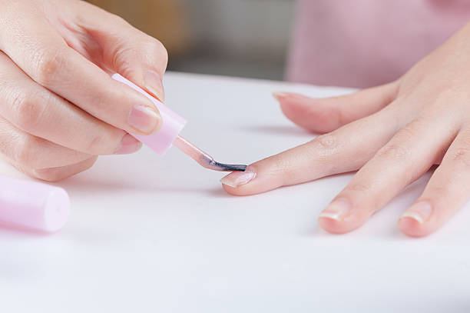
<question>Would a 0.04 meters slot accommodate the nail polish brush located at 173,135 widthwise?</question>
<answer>yes</answer>
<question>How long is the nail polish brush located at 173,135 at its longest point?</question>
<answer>roughly 0.063 meters</answer>
